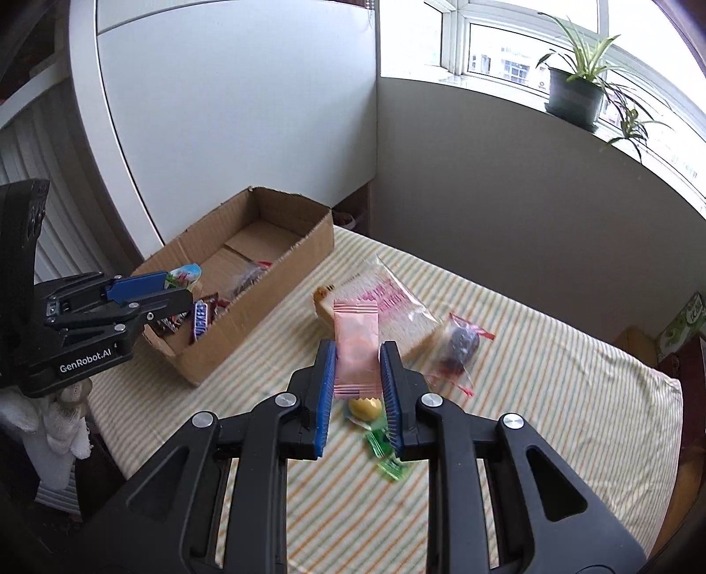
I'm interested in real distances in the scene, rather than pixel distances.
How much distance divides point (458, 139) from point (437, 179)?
136mm

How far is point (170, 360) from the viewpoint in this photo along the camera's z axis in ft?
0.629

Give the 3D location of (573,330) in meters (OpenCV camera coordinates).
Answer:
(0.282, 0.066, 0.260)

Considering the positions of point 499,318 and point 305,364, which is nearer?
point 305,364

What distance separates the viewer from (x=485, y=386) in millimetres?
230

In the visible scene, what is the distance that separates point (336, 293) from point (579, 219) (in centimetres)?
63.1

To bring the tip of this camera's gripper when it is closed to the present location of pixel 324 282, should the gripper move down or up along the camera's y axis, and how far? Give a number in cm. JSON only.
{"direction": "up", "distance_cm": 3.2}

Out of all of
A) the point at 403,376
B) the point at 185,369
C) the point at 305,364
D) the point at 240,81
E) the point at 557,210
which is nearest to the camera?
the point at 403,376

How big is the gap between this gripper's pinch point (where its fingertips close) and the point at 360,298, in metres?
0.133

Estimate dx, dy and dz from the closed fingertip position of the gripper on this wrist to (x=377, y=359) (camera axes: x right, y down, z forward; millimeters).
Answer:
(9, -1, -13)

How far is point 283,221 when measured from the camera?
1.298 ft

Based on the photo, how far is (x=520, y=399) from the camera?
0.214 metres

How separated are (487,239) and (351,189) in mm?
407

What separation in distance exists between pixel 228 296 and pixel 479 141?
620 mm

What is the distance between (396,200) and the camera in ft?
2.649

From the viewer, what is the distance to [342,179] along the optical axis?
0.669 metres

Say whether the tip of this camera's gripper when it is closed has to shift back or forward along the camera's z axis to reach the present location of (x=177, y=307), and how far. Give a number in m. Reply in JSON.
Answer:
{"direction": "forward", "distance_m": 0.025}

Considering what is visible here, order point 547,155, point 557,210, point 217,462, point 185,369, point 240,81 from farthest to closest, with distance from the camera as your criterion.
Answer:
point 557,210
point 547,155
point 240,81
point 185,369
point 217,462

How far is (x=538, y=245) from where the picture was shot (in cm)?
60.2

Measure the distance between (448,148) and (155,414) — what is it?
76.5cm

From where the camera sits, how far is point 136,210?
0.270 m

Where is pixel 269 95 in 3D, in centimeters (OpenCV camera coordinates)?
(-14.7, -31.7, 37.5)

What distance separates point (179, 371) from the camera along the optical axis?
205 millimetres

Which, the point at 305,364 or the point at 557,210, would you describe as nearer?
the point at 305,364

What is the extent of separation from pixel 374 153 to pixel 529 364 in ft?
2.257

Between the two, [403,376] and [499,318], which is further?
[499,318]

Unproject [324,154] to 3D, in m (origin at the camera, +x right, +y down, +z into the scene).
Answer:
(-0.068, -0.280, 0.567)
